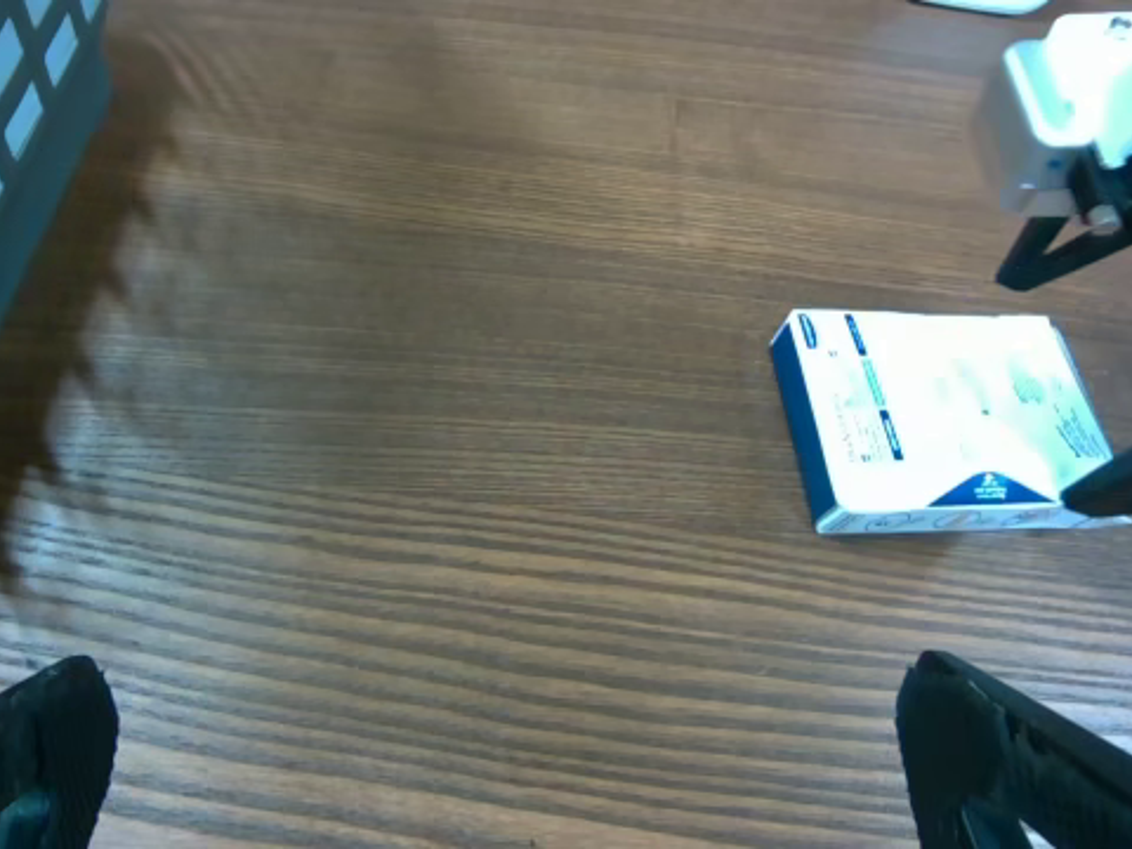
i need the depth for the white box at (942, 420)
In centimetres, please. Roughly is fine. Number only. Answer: 26
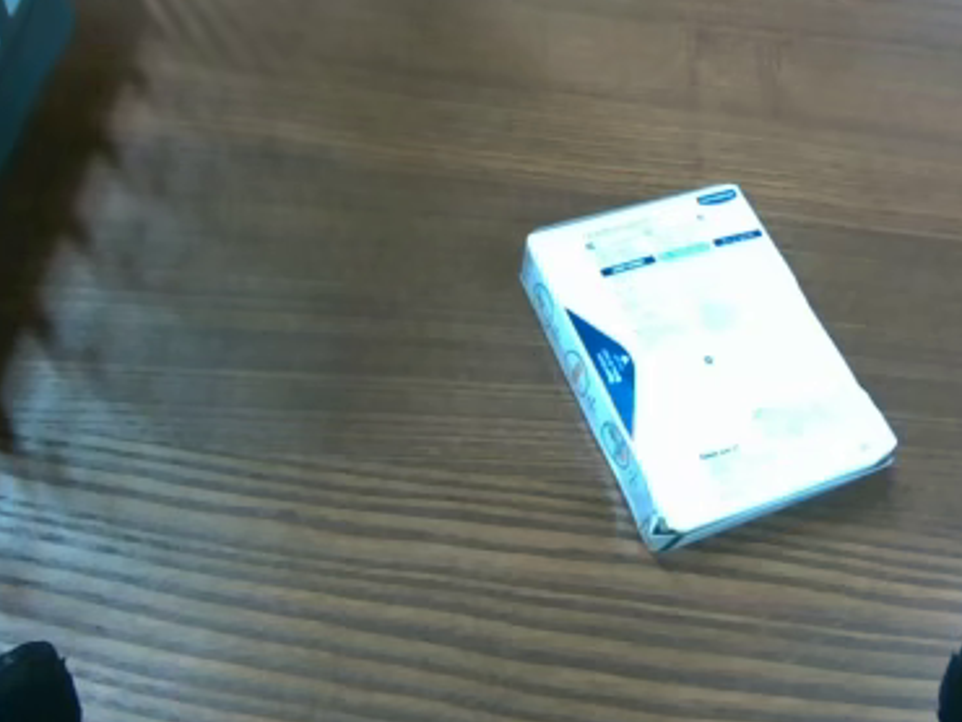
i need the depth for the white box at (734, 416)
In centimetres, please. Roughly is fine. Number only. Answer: 25
